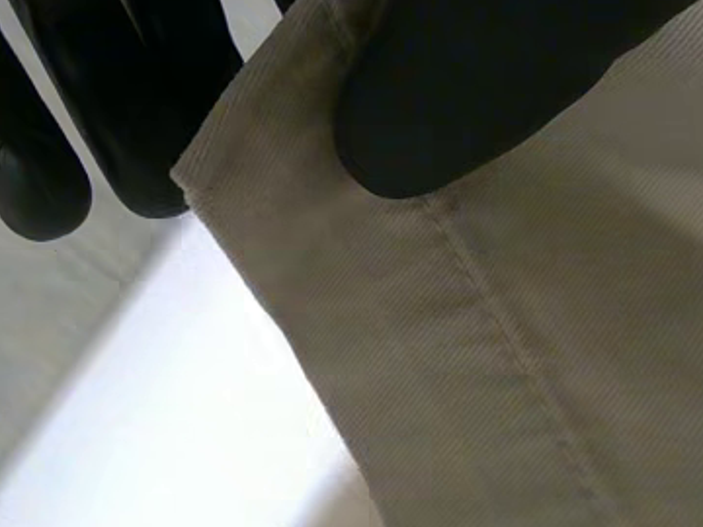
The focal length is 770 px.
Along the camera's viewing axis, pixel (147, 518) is 44.1 cm out.
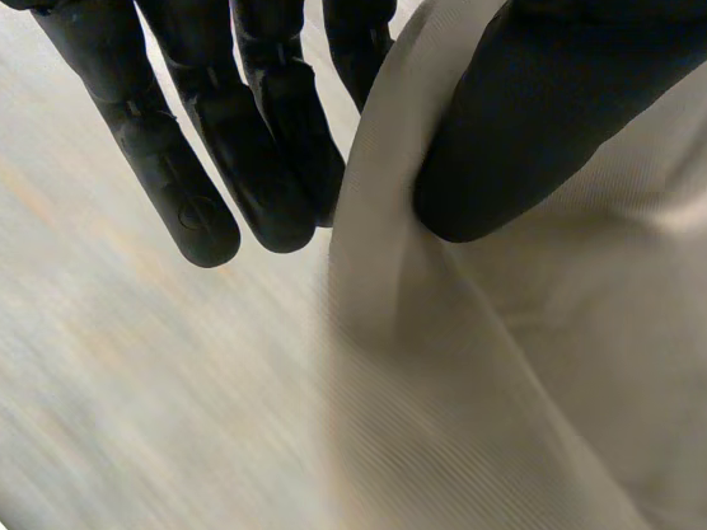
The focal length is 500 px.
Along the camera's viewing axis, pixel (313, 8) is 55.9 cm out.
